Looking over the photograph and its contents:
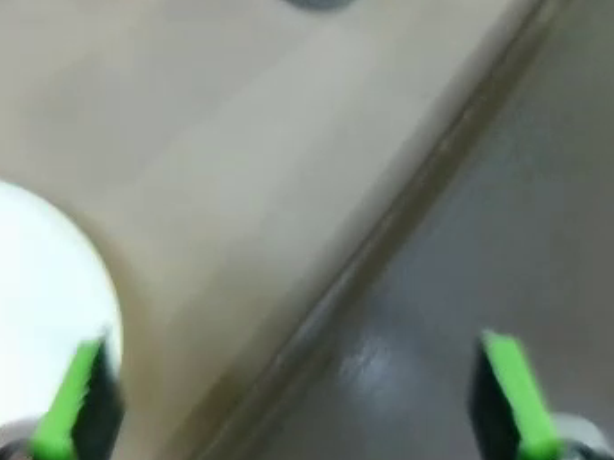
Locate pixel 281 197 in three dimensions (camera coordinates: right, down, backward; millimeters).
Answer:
(-10, -13, -270)

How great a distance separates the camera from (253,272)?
269mm

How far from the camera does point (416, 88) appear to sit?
0.278 meters

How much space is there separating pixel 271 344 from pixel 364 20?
0.479 ft

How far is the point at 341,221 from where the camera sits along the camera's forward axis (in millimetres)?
274

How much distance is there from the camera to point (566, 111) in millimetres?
284

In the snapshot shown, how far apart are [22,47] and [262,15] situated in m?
0.106

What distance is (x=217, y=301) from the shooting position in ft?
0.876

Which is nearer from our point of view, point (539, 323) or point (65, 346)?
point (65, 346)

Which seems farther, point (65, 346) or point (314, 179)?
point (314, 179)

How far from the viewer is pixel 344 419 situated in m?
0.270

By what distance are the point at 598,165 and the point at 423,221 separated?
0.306 feet

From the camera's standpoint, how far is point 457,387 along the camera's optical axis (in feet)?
0.905

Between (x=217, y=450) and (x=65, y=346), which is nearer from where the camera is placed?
(x=65, y=346)

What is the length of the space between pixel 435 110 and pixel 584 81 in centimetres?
7.8

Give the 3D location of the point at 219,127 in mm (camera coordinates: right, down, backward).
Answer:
(-37, -42, -266)

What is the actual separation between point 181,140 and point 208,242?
0.144 feet

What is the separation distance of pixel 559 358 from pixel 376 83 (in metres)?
0.152

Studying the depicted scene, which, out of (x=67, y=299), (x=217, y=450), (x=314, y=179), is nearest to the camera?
(x=67, y=299)

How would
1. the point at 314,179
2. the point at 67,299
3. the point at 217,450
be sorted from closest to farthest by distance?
the point at 67,299 → the point at 217,450 → the point at 314,179

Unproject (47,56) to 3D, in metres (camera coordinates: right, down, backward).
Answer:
(-0.112, -0.073, -0.256)

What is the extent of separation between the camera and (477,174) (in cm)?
27.7

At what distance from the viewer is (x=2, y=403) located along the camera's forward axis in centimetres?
20.6
